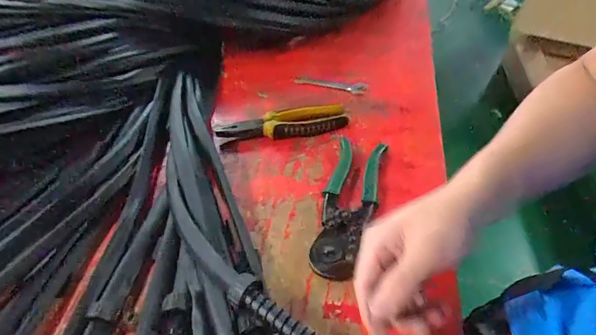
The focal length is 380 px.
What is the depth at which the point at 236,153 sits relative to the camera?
0.56 meters

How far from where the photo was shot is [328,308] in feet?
1.25

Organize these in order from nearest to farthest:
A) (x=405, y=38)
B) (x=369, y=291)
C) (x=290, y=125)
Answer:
(x=369, y=291), (x=290, y=125), (x=405, y=38)

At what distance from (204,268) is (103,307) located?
0.331 feet

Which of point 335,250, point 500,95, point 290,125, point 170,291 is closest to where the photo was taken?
point 170,291

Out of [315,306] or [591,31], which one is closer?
[315,306]

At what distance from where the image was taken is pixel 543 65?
6.023 ft

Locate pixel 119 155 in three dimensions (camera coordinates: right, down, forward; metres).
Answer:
(-0.246, -0.017, 0.525)

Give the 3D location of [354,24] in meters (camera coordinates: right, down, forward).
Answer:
(0.143, -0.363, 0.964)

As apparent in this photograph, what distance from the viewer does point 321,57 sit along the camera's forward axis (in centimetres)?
97.1

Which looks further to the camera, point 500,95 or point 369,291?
point 500,95

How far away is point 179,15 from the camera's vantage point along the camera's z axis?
758mm

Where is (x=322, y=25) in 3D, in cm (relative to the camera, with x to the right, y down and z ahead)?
(5.6, -32.3, 86.2)

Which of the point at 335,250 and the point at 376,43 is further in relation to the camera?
the point at 376,43

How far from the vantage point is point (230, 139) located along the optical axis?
0.57 m

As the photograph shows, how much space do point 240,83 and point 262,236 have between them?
416 mm

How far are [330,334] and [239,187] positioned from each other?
22.5 cm

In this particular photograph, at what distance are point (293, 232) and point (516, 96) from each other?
184.9 centimetres

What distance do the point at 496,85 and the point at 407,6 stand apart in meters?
1.00

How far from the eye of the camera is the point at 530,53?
182.4 centimetres

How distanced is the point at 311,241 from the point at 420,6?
1.03 m

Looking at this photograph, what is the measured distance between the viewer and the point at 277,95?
67.4 centimetres

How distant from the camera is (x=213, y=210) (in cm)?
45.6
